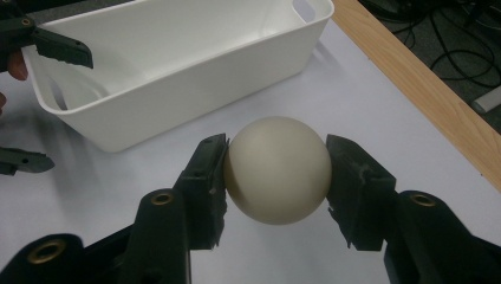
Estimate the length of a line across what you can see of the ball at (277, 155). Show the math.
Actual size ~ 3.8 cm
Edge pixels: (277, 117), (277, 224)
Size in pixels = 224 - 117 = 107 px
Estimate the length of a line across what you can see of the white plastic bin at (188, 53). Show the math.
Actual size ~ 25.7 cm
Edge pixels: (38, 97), (323, 27)
Size in pixels = sqrt((323 - 38)**2 + (97 - 27)**2) = 293 px
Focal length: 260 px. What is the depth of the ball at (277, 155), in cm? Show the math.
Depth = focal length * actual size / size in pixels = 260 * 3.8 / 107 = 9.2 cm
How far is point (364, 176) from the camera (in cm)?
7.3
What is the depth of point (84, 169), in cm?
26.3
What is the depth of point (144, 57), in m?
0.296
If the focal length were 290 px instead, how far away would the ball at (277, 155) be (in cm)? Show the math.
Depth = focal length * actual size / size in pixels = 290 * 3.8 / 107 = 10.3 cm
